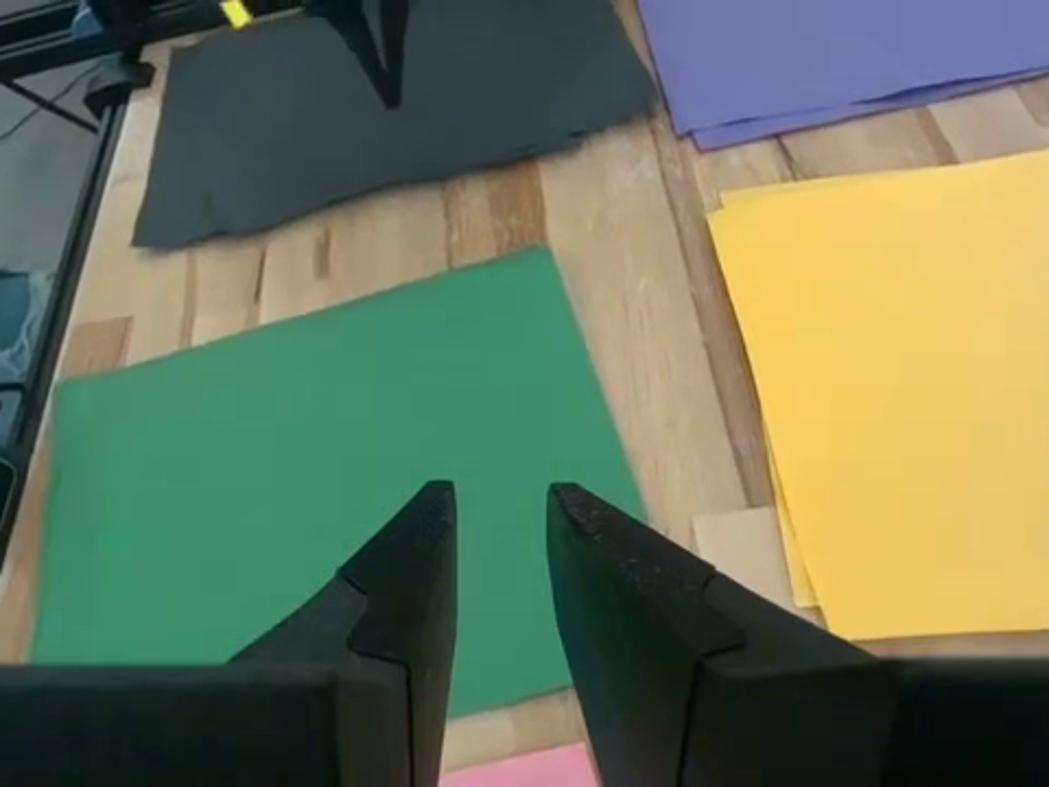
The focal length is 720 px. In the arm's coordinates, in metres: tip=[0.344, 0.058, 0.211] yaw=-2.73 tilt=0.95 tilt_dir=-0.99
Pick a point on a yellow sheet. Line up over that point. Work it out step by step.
Yellow sheet: pixel (949, 372)
Going straight down, the gripper lands at: (589, 726)
Gap right in the image ≈ 0.178 m
Gap up in the image ≈ 0.142 m
Image right, in the arm's axes = (cos(yaw), sin(yaw)) = (cos(-2.73), sin(-2.73)) = (-0.916, -0.400)
Image up, in the arm's axes = (-sin(yaw), cos(yaw)) = (0.400, -0.916)
Move = gap right * image right + gap up * image up = 0.178 * (-0.916, -0.400) + 0.142 * (0.400, -0.916) = (-0.106, -0.201) m
Goal = tip + move = (0.344, 0.058) + (-0.106, -0.201) = (0.238, -0.143) m
Length of the move = sqrt((-0.106)^2 + (-0.201)^2) = 0.227 m
Lined up to begin with (within 0.02 m)? 0.227 >= 0.02, so no
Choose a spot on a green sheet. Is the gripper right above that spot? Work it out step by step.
Green sheet: pixel (296, 468)
Going straight down, the gripper lands at: (589, 726)
Gap right in the image ≈ -0.139 m
Gap up in the image ≈ 0.127 m
Image right, in the arm's axes = (cos(yaw), sin(yaw)) = (cos(-2.73), sin(-2.73)) = (-0.916, -0.400)
Image up, in the arm's axes = (-sin(yaw), cos(yaw)) = (0.400, -0.916)
Move = gap right * image right + gap up * image up = -0.139 * (-0.916, -0.400) + 0.127 * (0.400, -0.916) = (0.178, -0.061) m
Goal = tip + move = (0.344, 0.058) + (0.178, -0.061) = (0.522, -0.003) m
Length of the move = sqrt(0.178^2 + (-0.061)^2) = 0.188 m
Lined up (within 0.02 m)? 0.188 >= 0.02, so no
